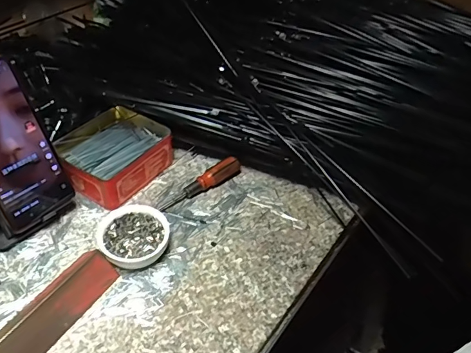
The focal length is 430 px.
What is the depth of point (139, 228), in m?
0.44
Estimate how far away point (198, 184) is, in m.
0.51
